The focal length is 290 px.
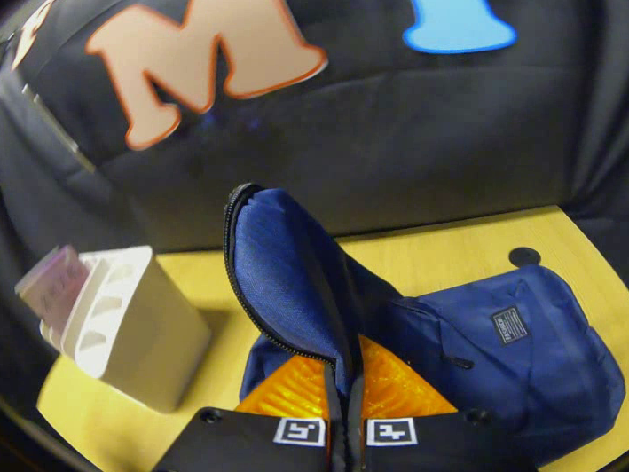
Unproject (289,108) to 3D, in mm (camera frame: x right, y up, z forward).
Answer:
(-41, 209, 375)

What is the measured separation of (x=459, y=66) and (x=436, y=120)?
0.100 metres

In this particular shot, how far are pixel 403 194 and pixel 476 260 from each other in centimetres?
17.2

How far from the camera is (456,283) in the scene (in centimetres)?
36.5

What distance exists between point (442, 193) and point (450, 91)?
0.195m

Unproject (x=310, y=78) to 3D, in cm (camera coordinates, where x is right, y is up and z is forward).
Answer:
(-1.3, 24.7, 33.9)

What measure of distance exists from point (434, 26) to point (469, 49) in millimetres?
62

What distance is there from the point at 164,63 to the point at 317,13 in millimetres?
254

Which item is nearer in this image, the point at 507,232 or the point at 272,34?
the point at 272,34

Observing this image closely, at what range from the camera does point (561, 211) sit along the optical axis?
389 millimetres

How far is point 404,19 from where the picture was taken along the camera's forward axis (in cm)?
25.7

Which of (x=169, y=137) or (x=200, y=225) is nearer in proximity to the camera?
(x=169, y=137)

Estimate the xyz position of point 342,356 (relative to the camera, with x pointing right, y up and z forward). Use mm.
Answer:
(10, -54, 103)

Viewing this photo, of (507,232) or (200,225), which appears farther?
(200,225)

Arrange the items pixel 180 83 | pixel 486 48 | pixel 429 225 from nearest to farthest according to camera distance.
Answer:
pixel 486 48 → pixel 180 83 → pixel 429 225

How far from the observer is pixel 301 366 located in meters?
0.108

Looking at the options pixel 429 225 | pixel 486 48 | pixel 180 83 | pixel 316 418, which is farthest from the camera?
pixel 429 225

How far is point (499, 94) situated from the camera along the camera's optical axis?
296mm

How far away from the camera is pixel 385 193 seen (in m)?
0.453

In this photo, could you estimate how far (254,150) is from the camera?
1.426 feet

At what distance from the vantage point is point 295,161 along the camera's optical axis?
440 mm

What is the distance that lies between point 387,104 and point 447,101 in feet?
0.291

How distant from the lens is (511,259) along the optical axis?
0.357 meters
